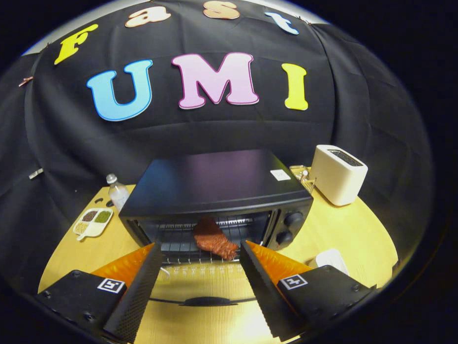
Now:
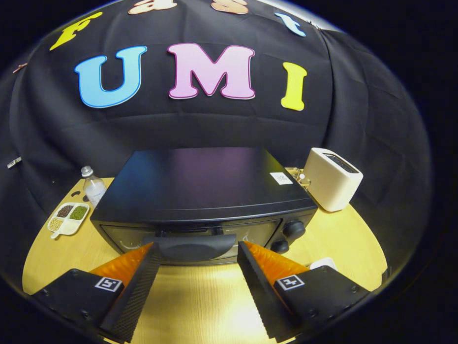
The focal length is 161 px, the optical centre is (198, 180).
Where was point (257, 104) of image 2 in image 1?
[262, 108]
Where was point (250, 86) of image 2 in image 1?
[253, 91]
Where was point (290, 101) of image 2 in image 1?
[293, 102]
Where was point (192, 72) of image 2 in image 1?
[198, 82]
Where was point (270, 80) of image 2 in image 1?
[271, 83]
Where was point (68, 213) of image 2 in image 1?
[92, 217]
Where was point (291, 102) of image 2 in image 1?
[295, 102]
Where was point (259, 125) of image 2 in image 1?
[266, 127]
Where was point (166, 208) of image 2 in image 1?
[182, 203]
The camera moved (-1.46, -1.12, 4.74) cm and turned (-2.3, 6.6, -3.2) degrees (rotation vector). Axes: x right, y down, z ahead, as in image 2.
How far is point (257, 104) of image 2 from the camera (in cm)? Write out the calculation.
Same point in image 1: (262, 108)
Lens distortion: too large to triangulate
Estimated depth ≈ 58.6 cm
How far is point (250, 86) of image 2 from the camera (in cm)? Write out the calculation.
Same point in image 1: (253, 91)
Lens distortion: too large to triangulate
Estimated depth ≈ 53.4 cm
